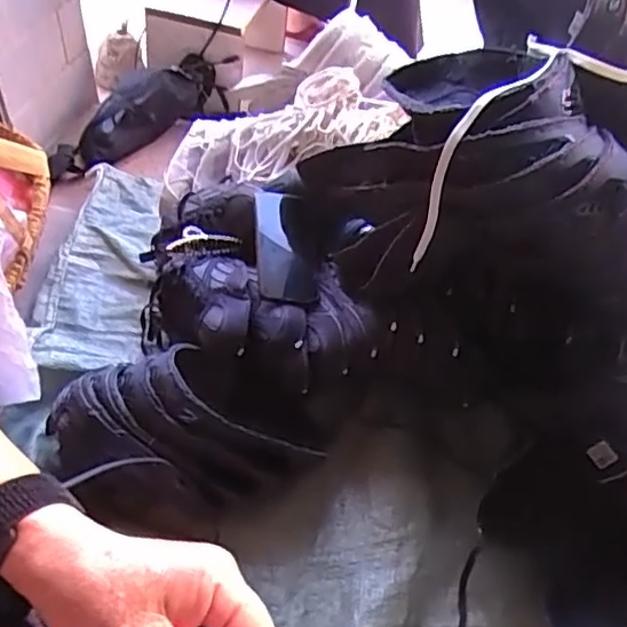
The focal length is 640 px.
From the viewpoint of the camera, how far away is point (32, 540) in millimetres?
296

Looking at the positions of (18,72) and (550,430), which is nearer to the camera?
(550,430)

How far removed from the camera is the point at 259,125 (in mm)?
1091

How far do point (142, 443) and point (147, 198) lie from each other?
0.58m

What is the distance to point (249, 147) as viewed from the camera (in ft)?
3.60

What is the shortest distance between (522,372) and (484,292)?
0.385 ft

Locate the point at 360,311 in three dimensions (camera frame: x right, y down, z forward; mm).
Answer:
(60, -2, 812)

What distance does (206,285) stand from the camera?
0.85 metres

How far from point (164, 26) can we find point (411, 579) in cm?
111.4

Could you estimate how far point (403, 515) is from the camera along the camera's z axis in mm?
805

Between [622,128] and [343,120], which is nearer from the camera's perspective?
[622,128]

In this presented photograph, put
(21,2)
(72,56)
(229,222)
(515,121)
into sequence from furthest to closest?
(72,56), (21,2), (229,222), (515,121)

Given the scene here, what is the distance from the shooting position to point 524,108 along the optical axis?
0.61 meters

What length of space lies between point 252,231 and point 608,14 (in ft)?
1.65

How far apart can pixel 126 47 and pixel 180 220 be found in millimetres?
661

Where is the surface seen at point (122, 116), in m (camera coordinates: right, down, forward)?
(-0.366, -0.380, 1.235)

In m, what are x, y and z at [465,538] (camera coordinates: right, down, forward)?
(0.188, 0.279, 0.796)

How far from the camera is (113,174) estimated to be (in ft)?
3.91

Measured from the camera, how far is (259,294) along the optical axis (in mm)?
837

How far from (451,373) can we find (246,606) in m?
0.58

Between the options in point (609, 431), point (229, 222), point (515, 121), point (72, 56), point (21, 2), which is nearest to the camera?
point (515, 121)

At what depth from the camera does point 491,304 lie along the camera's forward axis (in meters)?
0.82

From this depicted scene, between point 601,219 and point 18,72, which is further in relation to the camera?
point 18,72
